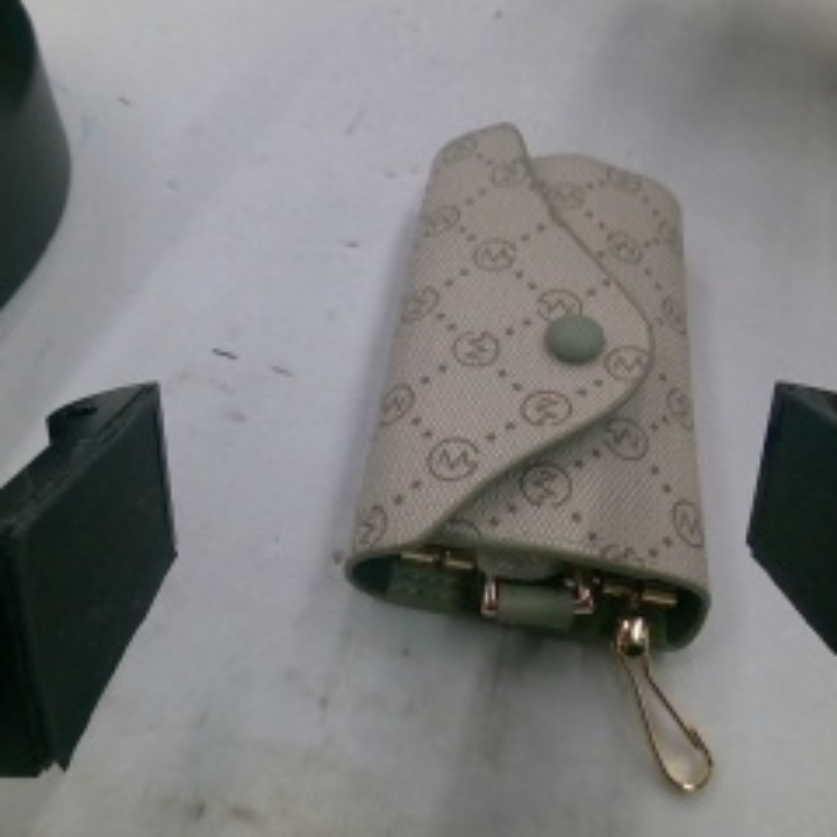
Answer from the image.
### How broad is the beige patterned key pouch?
5.8 cm

